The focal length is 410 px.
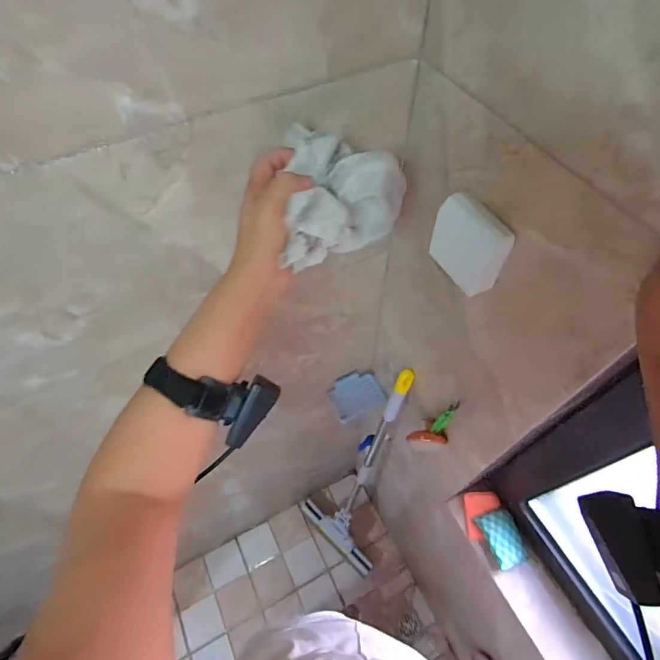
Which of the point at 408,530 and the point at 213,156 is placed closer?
the point at 213,156

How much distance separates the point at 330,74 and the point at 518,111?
7.21 inches

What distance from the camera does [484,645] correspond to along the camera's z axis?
1227 mm

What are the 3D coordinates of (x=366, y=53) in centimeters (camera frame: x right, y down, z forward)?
(3.7, -27.6, 41.2)

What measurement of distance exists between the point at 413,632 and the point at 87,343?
154.0 centimetres

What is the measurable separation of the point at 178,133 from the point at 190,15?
0.10 m

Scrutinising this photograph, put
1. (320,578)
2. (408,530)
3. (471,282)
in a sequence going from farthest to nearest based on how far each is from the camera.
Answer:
(320,578) → (408,530) → (471,282)

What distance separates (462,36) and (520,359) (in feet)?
1.15

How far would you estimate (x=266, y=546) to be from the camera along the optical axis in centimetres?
166.8

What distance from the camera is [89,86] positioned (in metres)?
0.33

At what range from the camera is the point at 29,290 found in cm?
44.1

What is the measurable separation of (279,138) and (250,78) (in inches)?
2.64

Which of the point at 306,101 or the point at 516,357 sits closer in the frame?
the point at 306,101

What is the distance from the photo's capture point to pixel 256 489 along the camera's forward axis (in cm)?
167.8

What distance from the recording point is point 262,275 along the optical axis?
14.54 inches

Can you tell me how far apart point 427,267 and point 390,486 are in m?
1.07

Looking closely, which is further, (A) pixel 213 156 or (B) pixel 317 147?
(A) pixel 213 156

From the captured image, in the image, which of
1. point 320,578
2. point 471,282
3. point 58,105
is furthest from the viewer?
point 320,578

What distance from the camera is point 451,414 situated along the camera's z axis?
716 mm

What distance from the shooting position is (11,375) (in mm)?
511

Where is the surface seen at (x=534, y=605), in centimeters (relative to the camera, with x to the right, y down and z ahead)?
(41.8, 56.4, 84.6)

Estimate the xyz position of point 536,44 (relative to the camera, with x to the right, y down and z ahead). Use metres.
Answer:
(0.164, -0.227, 0.329)

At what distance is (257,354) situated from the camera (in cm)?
75.4
